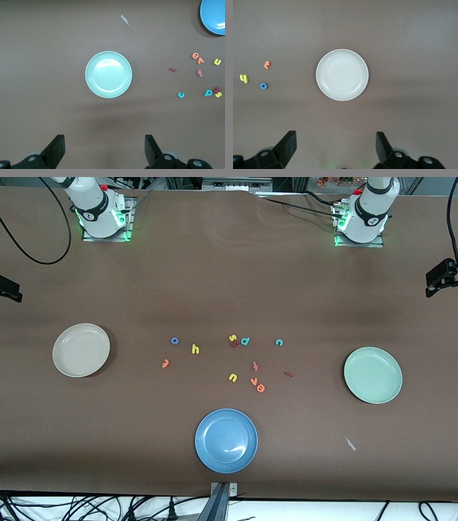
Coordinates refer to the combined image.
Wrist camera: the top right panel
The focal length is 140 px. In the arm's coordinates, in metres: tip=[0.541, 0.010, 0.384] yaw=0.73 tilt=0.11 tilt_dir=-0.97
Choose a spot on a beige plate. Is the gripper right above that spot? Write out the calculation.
Beige plate: pixel (342, 75)
Going straight down, the gripper lands at: (343, 78)
Offset right in the picture ≈ -0.006 m
Offset up in the picture ≈ 0.015 m
Picture right, in the arm's axes = (cos(yaw), sin(yaw)) = (cos(0.73), sin(0.73)) = (0.745, 0.667)
Picture up, in the arm's axes = (-sin(yaw), cos(yaw)) = (-0.667, 0.745)
Move = offset right * picture right + offset up * picture up = -0.006 * (0.745, 0.667) + 0.015 * (-0.667, 0.745) = (-0.014, 0.007) m
New position = tip + move = (0.541, 0.010) + (-0.014, 0.007) = (0.527, 0.017) m
Distance to move = sqrt((-0.014)^2 + 0.007^2) = 0.016 m
Lined up (within 0.02 m)? 0.016 < 0.02, so yes
